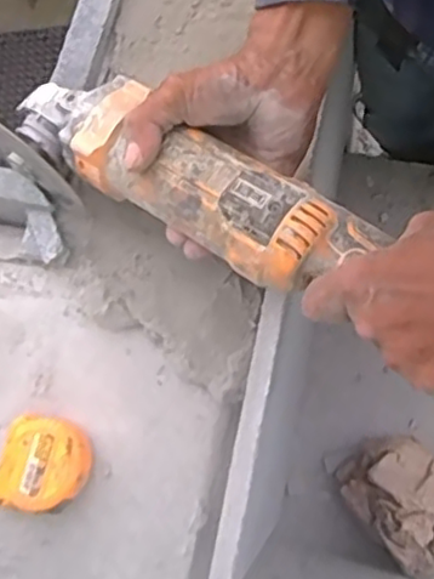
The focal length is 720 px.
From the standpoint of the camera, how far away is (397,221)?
0.910 meters

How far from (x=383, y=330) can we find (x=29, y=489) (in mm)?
279

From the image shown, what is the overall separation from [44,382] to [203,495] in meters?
0.143

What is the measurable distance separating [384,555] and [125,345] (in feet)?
1.307

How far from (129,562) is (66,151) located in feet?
0.915

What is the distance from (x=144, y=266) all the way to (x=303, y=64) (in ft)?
0.651

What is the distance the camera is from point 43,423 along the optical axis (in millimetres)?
535

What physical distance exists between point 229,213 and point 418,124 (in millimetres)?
578

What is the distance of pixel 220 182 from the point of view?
0.435 metres

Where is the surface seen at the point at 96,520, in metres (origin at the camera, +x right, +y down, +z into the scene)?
(-0.079, 0.151, 0.543)

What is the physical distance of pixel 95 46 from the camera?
568 mm

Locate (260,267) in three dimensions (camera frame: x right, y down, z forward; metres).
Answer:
(0.026, -0.014, 0.428)

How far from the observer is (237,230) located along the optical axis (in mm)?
428

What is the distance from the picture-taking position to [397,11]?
480mm

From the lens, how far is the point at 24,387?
57.3cm

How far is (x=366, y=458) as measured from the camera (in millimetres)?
798

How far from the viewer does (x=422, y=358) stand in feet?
1.199

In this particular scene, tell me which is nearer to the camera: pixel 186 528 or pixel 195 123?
pixel 195 123

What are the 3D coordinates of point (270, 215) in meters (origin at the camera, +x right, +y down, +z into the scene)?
(0.032, -0.044, 0.417)
